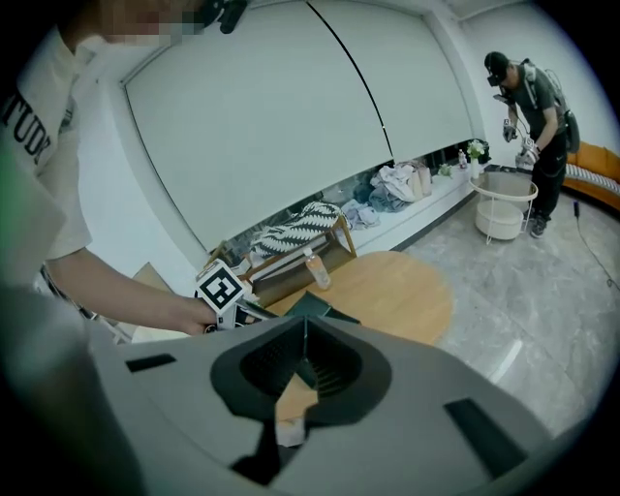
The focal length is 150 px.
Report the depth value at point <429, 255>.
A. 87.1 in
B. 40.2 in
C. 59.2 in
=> B. 40.2 in
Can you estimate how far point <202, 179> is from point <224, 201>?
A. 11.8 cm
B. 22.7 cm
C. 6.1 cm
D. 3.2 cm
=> B. 22.7 cm
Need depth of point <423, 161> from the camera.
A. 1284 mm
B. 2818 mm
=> A. 1284 mm
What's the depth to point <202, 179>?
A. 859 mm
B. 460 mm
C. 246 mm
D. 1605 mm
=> A. 859 mm
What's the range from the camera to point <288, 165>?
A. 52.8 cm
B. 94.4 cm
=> B. 94.4 cm
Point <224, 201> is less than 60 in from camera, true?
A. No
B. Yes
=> B. Yes
